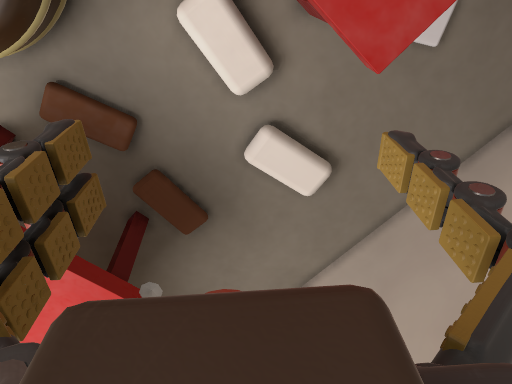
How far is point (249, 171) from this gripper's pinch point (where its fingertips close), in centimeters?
93.8

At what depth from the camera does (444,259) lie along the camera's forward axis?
0.982 m

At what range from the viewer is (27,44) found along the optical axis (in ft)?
2.763

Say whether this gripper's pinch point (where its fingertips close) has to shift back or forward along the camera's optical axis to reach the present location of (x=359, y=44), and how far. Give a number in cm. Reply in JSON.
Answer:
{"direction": "forward", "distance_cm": 28.7}

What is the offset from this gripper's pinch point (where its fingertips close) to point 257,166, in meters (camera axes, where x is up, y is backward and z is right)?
(0.057, -0.871, 0.013)

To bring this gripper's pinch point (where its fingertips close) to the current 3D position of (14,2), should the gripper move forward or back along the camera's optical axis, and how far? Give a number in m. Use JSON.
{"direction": "forward", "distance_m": 0.519}

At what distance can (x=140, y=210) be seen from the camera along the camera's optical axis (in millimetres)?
1155

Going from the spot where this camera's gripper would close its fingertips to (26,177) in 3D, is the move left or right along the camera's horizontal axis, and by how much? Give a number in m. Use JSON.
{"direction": "left", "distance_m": 0.065}

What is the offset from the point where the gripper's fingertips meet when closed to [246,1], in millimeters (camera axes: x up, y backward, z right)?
(444, -697, -15)

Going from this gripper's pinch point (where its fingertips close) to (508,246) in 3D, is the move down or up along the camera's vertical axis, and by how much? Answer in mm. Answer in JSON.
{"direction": "down", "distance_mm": 31}

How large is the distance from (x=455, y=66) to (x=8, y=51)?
1.102m

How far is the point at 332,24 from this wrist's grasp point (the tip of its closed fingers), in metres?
0.363

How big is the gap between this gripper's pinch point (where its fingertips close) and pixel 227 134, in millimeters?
886

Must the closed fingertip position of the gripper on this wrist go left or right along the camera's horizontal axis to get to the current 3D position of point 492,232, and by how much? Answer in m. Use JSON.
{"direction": "right", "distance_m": 0.074}

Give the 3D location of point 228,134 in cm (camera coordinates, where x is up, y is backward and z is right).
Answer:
(16.7, -103.8, -8.0)

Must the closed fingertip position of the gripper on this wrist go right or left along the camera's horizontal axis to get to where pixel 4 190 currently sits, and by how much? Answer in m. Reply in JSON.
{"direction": "left", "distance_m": 0.072}

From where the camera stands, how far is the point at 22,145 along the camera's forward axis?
12.7 cm

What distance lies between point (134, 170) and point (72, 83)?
28.5 cm

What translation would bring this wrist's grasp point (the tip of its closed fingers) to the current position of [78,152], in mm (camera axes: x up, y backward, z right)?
(0, 17, -67)

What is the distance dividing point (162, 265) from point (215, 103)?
0.626m
